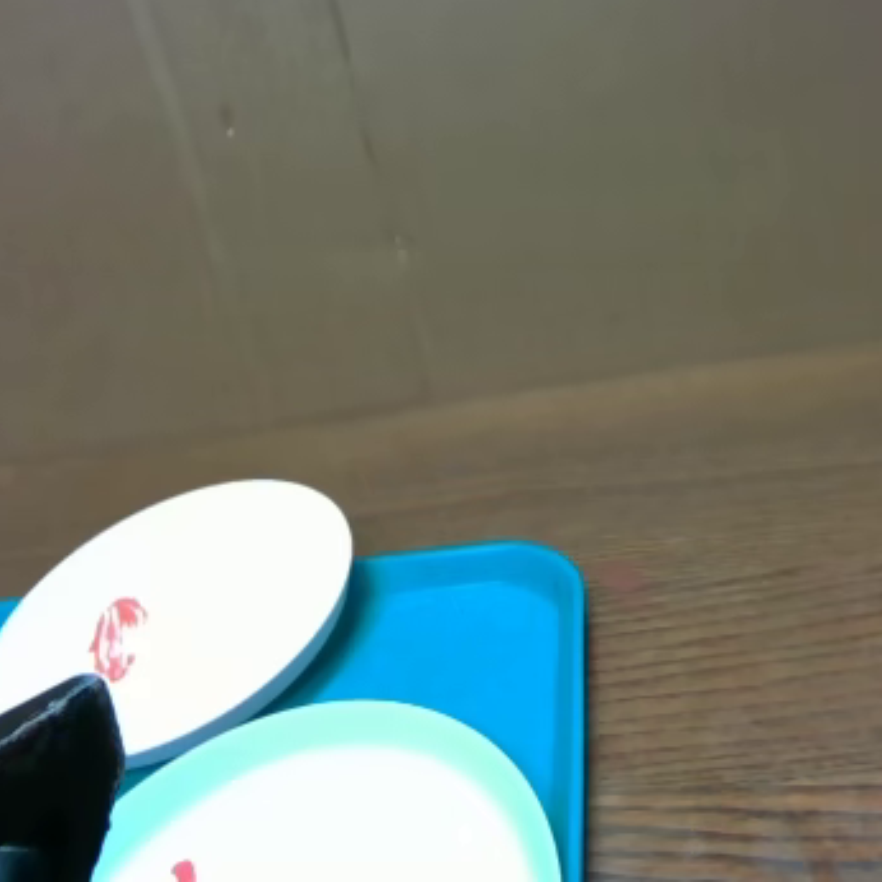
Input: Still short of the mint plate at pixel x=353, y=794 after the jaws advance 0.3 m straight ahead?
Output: no
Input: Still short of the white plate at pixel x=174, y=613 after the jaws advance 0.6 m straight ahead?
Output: no
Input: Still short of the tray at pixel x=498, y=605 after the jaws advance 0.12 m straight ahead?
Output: yes
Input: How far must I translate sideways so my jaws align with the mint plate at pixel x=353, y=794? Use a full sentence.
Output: To line the gripper up with the mint plate at pixel x=353, y=794, it needs to move 6.1 cm left.
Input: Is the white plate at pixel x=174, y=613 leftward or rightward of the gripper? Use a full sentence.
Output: The white plate at pixel x=174, y=613 lies to the gripper's left.
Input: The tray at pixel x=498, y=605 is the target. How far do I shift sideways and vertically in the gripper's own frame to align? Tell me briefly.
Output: You'd move 0.8 cm left and 17.8 cm down.
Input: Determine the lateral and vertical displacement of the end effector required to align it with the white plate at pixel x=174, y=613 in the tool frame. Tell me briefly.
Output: It's 17.9 cm left and 20.3 cm down.
